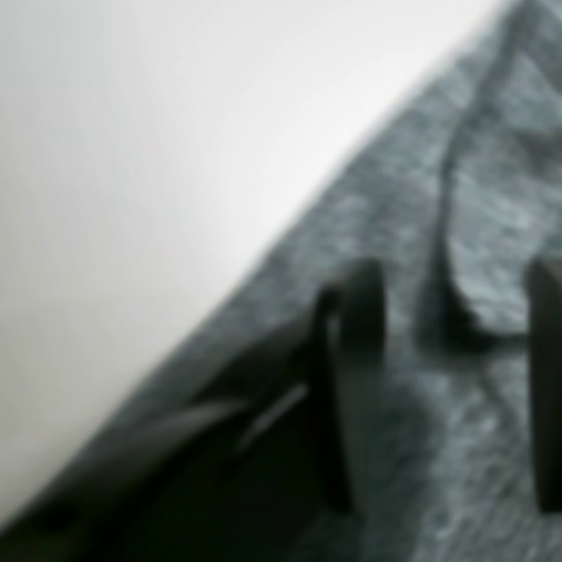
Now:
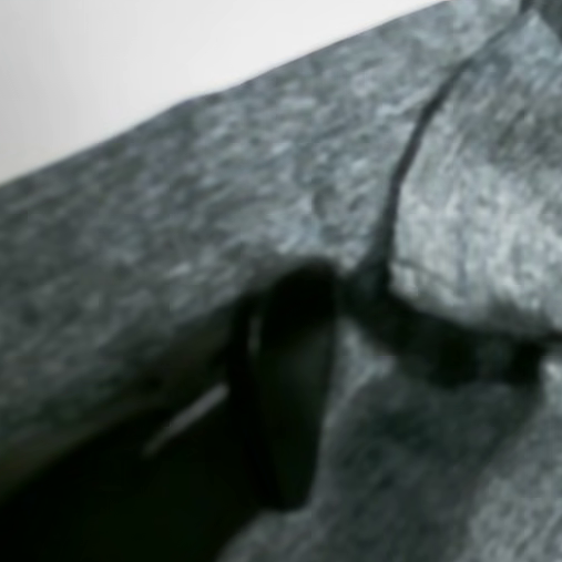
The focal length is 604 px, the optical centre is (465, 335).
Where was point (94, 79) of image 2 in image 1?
[207, 167]
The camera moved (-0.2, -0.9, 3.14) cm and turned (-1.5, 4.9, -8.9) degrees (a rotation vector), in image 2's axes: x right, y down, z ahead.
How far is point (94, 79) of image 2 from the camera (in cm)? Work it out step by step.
In image 1: (207, 167)
Lens distortion: small
With the camera's turn undone = (207, 167) rotated by (1.5, -4.9, 8.9) degrees = (173, 99)
Disparity in x = 173 - 94 = 79 px
Pixels from centre = 173 - 465 = -292 px
Depth = (focal length * move right - pixels from centre * move ahead) / disparity = (604 * (-0.2) - (-292) * 3.14) / 79 = (-120.8 - (-916.88)) / 79 = 796.08 / 79 = 10.1 cm
